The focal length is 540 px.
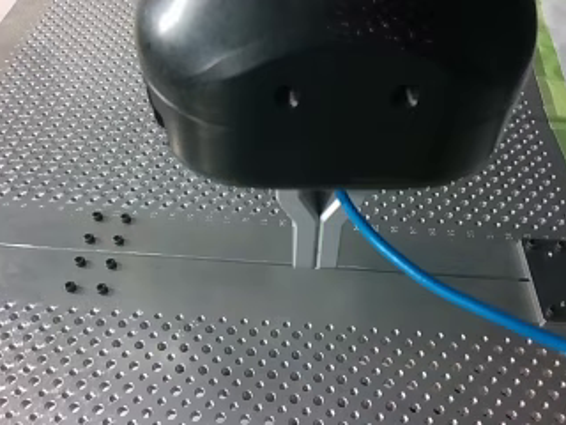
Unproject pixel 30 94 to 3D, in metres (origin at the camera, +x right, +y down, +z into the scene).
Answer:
(-0.332, -0.155, 0.711)

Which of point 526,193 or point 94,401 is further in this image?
point 526,193

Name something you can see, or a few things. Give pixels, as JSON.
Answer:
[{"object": "blue cable", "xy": [446, 293]}]

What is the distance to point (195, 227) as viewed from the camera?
568mm

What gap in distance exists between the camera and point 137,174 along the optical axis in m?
0.619

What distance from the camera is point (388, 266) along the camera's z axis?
1.776 ft

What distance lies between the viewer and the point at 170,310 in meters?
0.498

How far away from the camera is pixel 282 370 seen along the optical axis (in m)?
0.462

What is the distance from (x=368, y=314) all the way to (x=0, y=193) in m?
0.417

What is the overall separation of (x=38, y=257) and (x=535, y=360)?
0.480 metres

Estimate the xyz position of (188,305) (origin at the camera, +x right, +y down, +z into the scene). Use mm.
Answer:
(-89, 88, 503)

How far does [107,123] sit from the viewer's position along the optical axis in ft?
2.227

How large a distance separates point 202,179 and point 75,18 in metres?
0.417

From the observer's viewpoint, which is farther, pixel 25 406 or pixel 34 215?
pixel 34 215

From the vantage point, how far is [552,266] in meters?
0.543

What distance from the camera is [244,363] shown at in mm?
465

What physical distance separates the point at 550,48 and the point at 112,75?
644 mm

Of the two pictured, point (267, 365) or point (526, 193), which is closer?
point (267, 365)
